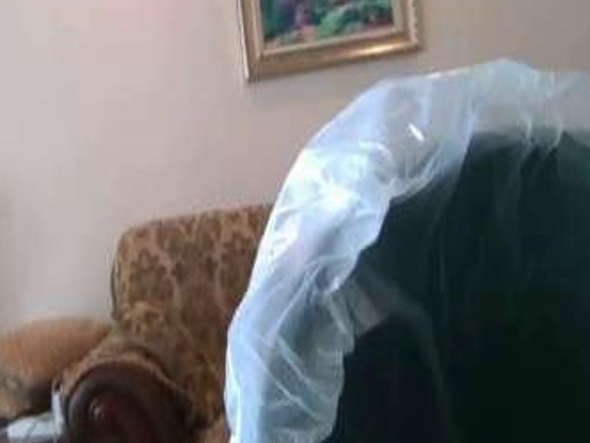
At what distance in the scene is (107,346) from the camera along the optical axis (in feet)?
5.977

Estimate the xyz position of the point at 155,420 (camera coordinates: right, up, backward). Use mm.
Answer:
(-411, -435, -1641)

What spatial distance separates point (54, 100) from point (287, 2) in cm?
109.2

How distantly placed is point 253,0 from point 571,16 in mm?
1511

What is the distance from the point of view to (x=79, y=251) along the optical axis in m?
2.476

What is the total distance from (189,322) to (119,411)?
0.613 metres

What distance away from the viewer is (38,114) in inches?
97.04

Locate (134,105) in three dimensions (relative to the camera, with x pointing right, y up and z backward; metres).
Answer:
(-0.723, 0.388, -2.547)

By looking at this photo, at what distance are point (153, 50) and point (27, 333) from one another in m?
1.083

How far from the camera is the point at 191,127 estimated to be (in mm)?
2594

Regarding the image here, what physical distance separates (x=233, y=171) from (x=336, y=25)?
0.690m

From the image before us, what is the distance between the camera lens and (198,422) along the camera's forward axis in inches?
68.76

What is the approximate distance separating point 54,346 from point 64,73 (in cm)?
96.4

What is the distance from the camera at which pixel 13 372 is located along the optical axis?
1.901 meters

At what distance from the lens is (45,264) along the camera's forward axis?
2445mm

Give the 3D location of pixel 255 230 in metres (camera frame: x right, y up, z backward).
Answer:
(-0.167, -0.026, -2.311)

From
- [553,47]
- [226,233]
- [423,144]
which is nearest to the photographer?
[423,144]

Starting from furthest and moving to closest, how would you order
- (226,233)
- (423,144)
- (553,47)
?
(553,47), (226,233), (423,144)

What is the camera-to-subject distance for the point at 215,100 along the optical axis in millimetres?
2619

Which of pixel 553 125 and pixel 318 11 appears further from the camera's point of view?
pixel 318 11

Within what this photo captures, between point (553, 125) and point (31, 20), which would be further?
point (31, 20)

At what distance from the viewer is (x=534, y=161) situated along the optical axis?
0.290m
